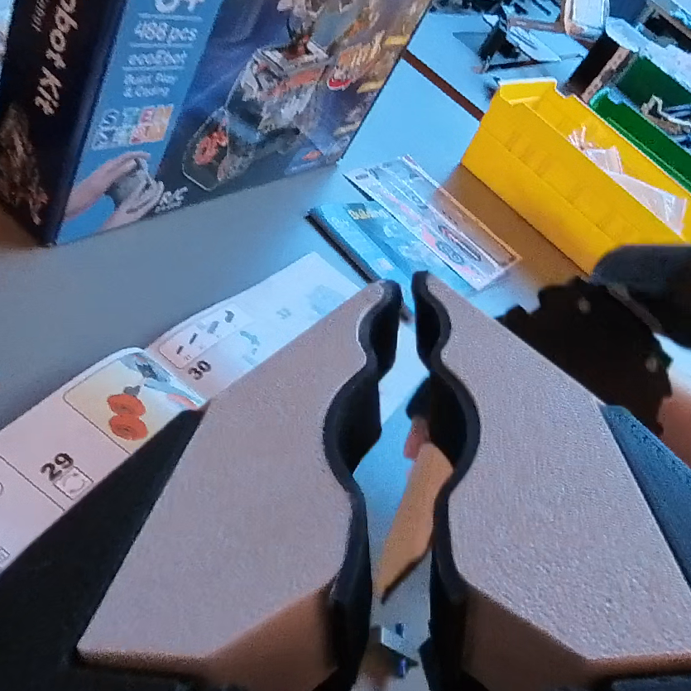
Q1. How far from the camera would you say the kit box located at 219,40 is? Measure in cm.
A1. I'd say 36.6 centimetres.

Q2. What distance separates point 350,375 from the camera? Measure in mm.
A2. Its depth is about 104 millimetres.

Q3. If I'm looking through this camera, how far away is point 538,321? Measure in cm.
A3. 28.3 centimetres, roughly.

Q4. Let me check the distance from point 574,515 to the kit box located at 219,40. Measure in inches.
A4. ~14.0 inches

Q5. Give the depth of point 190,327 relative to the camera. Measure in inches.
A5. 15.2 inches from the camera.

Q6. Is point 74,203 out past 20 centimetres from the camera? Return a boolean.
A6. True

